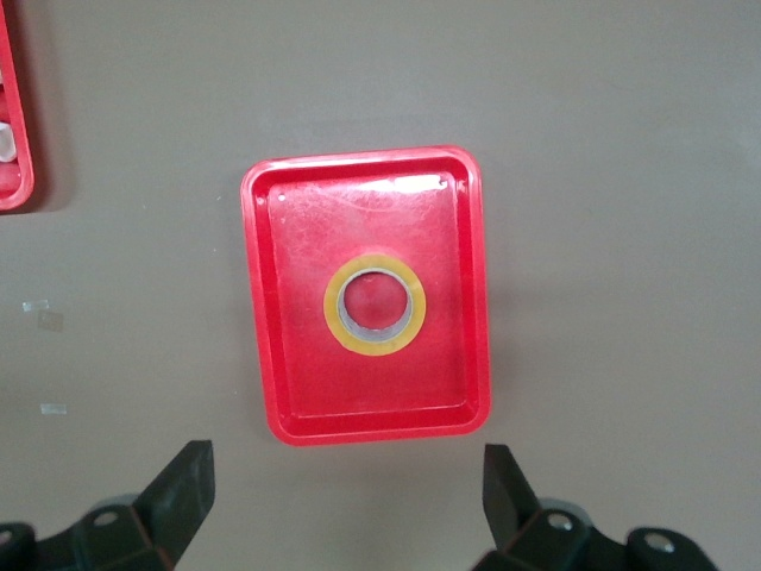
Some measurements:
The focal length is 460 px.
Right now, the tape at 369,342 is thirty-four centimetres from the gripper tips.
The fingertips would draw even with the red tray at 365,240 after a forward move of thirty-nine centimetres.
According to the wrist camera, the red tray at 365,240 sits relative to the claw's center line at seven centimetres up.
